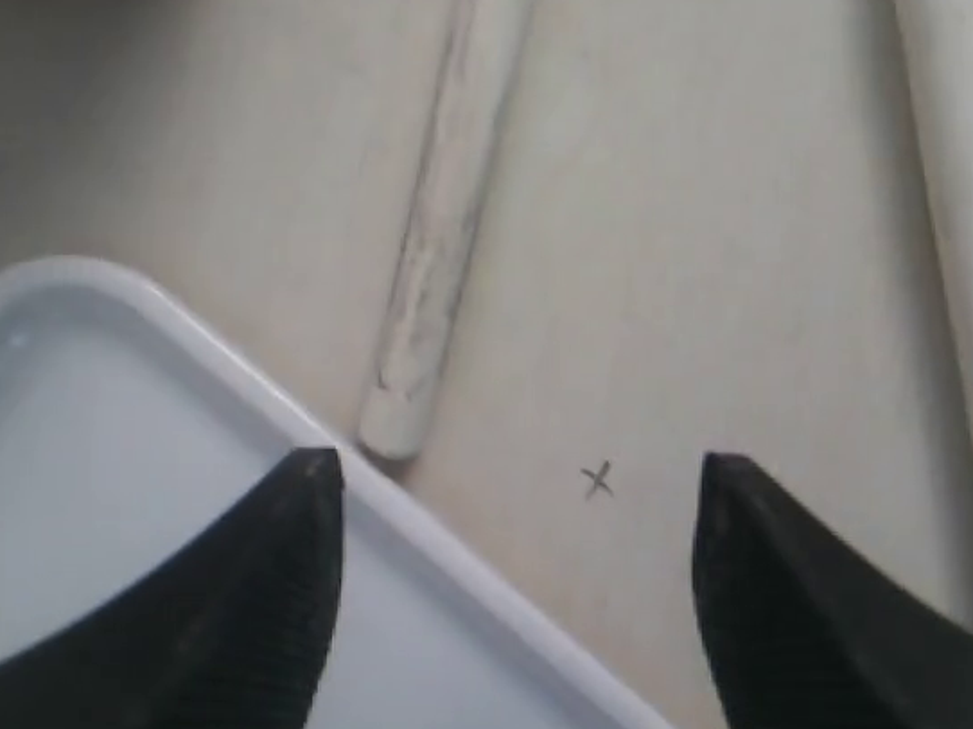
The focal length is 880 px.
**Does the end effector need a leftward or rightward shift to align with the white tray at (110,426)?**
Left.

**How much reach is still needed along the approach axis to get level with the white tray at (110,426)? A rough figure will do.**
8 centimetres.

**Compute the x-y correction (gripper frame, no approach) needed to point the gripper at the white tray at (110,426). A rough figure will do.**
10 centimetres left, 3 centimetres down.

